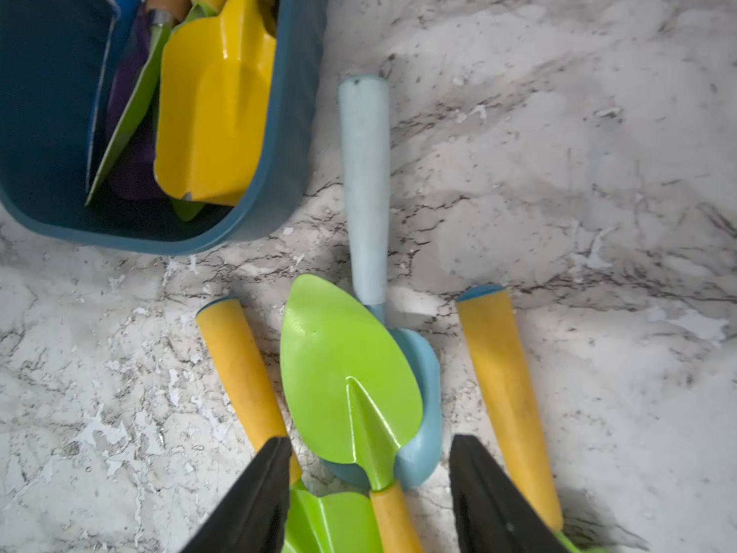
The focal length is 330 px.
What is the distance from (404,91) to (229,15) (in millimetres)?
96

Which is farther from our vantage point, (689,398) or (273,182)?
(689,398)

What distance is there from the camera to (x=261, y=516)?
73 mm

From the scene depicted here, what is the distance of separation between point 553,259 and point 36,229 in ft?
0.843

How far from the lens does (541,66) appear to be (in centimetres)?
17.2

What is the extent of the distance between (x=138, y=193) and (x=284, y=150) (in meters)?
0.128

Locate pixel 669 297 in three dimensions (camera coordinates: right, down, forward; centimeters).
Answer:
(14.4, 0.9, 16.3)

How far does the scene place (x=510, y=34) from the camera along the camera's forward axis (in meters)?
0.175

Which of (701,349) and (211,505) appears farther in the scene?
(211,505)

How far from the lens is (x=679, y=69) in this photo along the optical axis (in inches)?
6.31

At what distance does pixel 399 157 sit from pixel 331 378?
12.1 cm

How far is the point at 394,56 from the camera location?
18.7 cm

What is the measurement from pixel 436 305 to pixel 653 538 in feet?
0.478

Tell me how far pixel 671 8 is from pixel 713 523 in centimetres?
22.9

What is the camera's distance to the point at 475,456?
0.085 meters

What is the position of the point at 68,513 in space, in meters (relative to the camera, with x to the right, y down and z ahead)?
(-0.218, 0.160, 0.242)

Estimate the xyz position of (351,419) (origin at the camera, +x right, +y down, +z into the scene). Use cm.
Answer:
(-0.9, 7.4, 18.7)

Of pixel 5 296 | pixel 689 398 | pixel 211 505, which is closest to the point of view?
pixel 689 398

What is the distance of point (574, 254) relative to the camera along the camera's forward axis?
171mm

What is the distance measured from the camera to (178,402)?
221 mm

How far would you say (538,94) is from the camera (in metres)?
0.173

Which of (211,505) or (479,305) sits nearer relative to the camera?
(479,305)

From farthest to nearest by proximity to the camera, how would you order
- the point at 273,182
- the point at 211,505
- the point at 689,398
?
the point at 211,505 → the point at 689,398 → the point at 273,182
